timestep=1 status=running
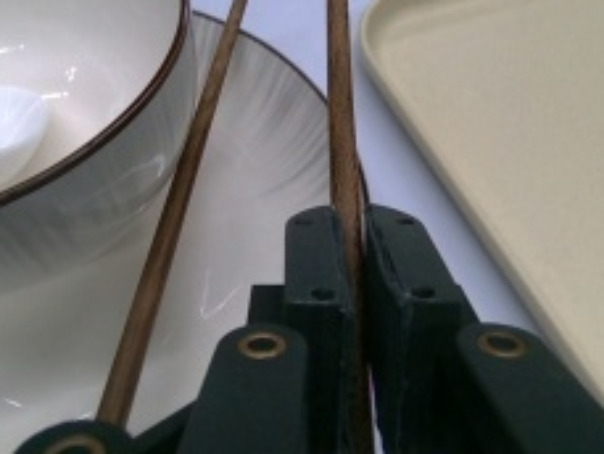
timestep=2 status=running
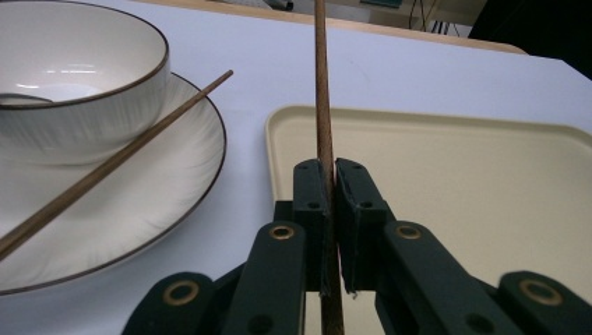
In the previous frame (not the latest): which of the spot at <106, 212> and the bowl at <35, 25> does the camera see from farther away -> the bowl at <35, 25>
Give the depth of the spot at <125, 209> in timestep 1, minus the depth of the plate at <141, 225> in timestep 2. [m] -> -0.039m
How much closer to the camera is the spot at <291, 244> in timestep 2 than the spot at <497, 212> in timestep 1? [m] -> 0.121m
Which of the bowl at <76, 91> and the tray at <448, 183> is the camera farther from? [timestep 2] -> the tray
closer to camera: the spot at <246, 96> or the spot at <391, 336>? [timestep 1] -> the spot at <391, 336>
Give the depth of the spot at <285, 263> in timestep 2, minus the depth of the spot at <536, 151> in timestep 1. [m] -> -0.141m
